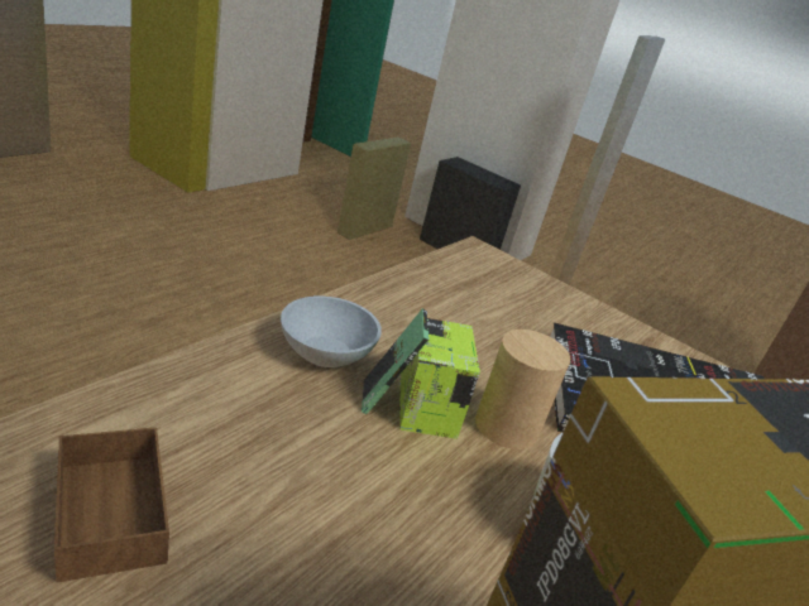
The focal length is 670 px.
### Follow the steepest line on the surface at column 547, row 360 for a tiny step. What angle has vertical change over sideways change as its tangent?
Around 0 deg

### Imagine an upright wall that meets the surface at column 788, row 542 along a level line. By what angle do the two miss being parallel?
Around 0 deg

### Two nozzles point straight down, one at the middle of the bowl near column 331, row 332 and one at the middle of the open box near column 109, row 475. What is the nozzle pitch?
Around 24.7cm

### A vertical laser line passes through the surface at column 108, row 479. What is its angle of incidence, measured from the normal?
Around 0 deg

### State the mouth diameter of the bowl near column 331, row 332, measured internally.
Around 8.6cm

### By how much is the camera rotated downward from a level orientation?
Around 30 deg

